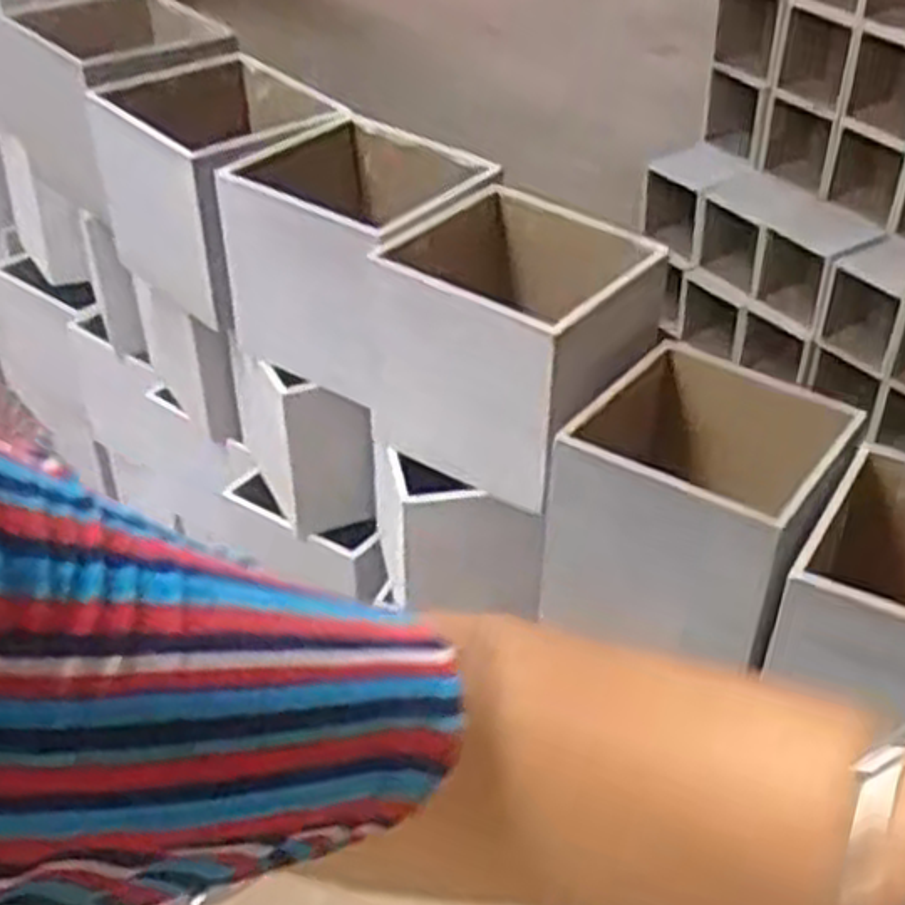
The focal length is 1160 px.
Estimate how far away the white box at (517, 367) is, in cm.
60.6
